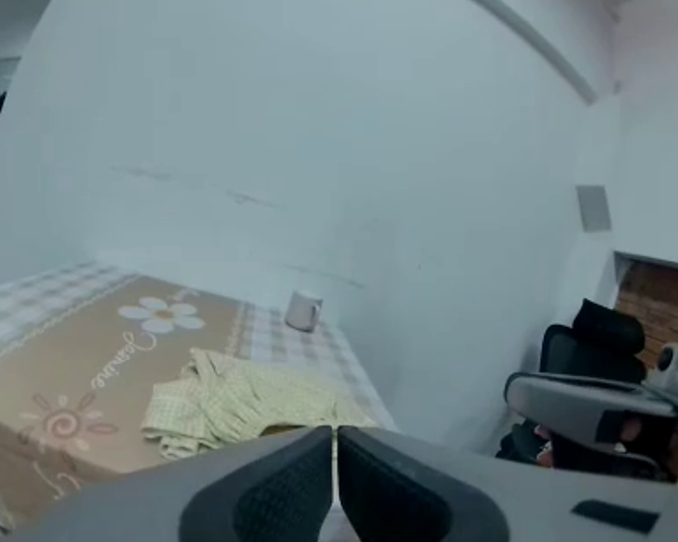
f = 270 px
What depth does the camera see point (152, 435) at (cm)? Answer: 19.7 centimetres
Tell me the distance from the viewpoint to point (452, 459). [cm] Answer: 6.5 centimetres
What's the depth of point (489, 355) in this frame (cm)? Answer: 99.6 centimetres
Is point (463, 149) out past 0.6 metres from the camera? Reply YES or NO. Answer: YES
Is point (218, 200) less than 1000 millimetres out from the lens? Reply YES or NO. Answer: YES
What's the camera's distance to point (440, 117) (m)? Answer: 0.790 metres
